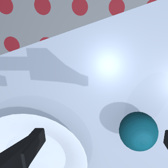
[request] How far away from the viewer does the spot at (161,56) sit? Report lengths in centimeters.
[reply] It's 19.1 cm away.
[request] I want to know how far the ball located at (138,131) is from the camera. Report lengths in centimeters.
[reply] About 16.7 cm from the camera.
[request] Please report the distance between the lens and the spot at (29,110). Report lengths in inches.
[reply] The spot at (29,110) sits about 9.3 in away.
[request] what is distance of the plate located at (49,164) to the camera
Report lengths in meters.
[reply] 0.255 m.
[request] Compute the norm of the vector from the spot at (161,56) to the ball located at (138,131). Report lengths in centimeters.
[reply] approx 11.2 cm
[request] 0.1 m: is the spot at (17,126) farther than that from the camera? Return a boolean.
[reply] true
